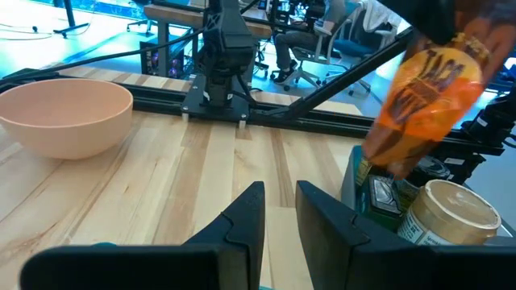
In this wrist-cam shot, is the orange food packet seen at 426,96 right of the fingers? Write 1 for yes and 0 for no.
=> 1
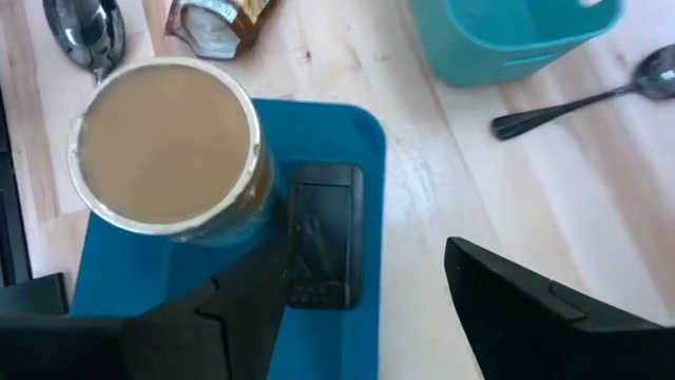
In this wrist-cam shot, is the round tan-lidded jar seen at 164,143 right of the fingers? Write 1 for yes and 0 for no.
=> 0
